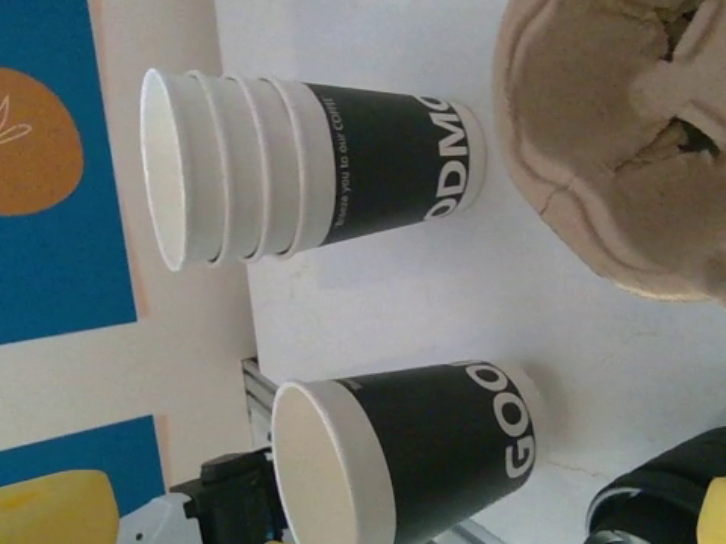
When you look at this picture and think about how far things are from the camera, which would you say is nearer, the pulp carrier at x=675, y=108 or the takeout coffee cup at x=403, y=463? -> the pulp carrier
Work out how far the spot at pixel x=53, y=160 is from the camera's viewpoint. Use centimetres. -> 70.7 cm
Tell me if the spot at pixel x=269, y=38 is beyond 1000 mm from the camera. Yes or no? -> no
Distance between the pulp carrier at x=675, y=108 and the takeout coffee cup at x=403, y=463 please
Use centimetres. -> 15.2 cm
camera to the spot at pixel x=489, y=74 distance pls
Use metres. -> 0.301 m
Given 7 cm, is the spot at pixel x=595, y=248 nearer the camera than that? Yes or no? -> no
